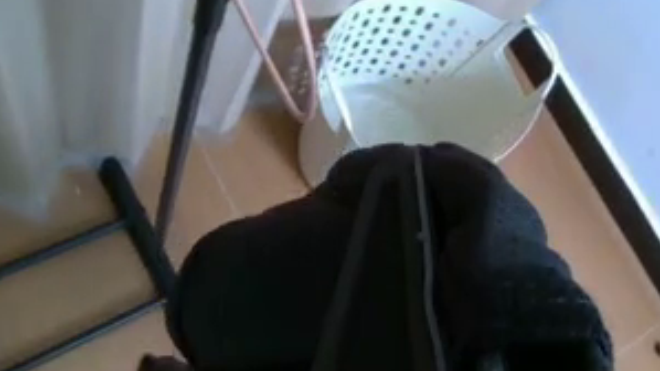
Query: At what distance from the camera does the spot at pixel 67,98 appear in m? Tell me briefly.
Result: About 1.19 m from the camera.
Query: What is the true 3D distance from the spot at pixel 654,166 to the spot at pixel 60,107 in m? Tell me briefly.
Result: I'd say 1.20 m.
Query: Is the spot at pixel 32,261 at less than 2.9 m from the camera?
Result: yes
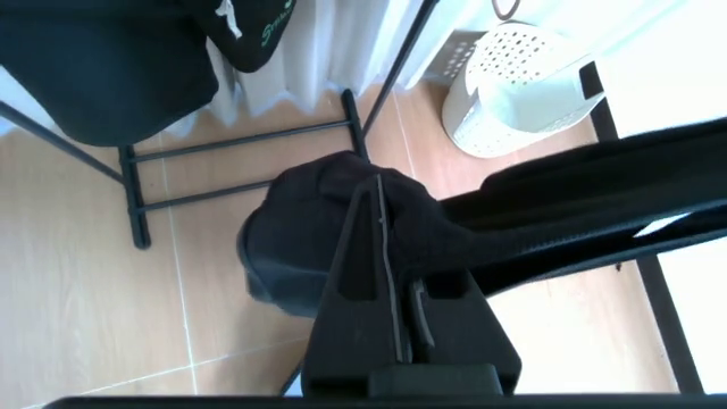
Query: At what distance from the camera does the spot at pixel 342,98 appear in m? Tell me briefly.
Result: About 1.40 m from the camera.
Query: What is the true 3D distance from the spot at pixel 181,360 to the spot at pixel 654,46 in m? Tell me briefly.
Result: I'd say 1.86 m.
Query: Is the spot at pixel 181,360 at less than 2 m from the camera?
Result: yes
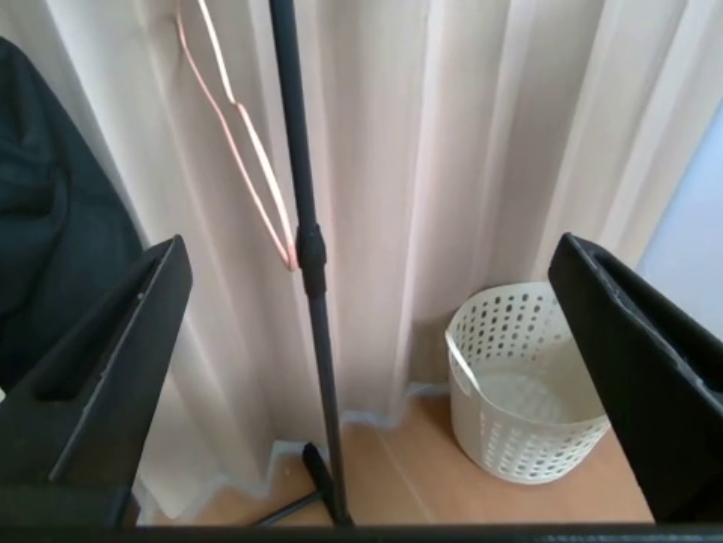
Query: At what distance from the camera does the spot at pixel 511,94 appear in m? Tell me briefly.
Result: About 0.83 m from the camera.
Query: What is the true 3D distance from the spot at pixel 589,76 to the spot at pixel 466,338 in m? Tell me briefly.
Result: I'd say 0.65 m.
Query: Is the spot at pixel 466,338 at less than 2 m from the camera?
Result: yes
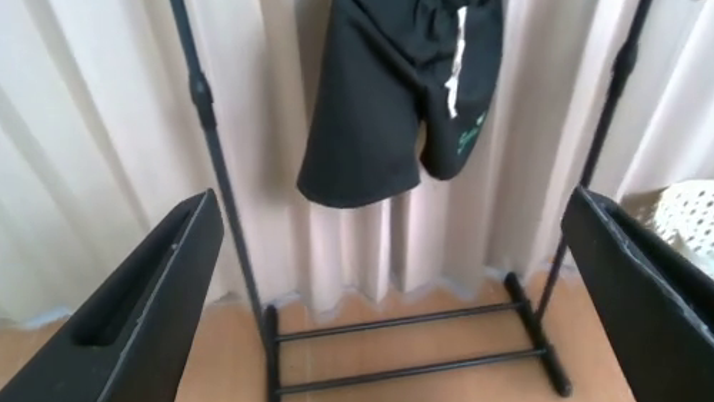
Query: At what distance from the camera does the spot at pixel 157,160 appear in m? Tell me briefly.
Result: About 1.12 m from the camera.
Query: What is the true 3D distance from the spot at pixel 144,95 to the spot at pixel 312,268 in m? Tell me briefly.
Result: I'd say 0.61 m.
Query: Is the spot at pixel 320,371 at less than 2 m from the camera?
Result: yes
